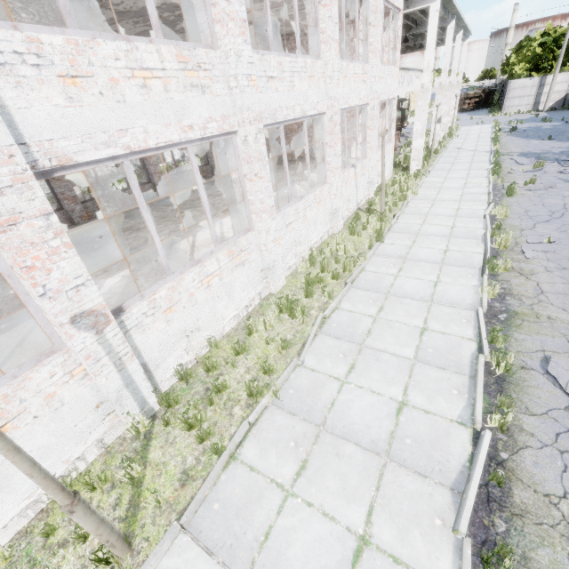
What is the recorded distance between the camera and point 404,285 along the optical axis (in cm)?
751

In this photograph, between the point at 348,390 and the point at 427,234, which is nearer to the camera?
the point at 348,390

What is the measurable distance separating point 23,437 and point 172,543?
234 centimetres

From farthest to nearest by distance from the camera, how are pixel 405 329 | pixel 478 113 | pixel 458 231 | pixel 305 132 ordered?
pixel 478 113, pixel 458 231, pixel 305 132, pixel 405 329

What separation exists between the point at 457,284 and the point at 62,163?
8.15 m

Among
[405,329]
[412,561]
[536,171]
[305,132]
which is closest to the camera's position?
[412,561]

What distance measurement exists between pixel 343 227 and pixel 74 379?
9908 millimetres

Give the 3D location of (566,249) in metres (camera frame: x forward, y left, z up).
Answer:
(8.00, -7.93, 0.99)

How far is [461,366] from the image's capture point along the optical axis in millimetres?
5148

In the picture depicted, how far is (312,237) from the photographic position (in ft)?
32.1

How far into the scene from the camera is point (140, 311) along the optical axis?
4.78 metres

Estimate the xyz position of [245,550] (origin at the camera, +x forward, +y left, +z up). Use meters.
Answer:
(3.36, 0.46, -3.15)

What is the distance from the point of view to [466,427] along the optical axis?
4238 millimetres

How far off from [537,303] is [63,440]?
9.24 m

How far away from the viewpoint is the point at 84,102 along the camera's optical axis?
361 cm

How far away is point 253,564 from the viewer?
3248mm

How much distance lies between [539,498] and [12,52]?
7786 millimetres

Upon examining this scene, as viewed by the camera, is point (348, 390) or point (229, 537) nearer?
point (229, 537)

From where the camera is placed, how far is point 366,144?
515 inches

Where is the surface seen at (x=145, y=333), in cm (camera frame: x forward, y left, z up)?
(494, 241, -86)

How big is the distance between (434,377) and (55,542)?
6015mm

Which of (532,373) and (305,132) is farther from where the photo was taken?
(305,132)

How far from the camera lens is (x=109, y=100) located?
3.84 metres
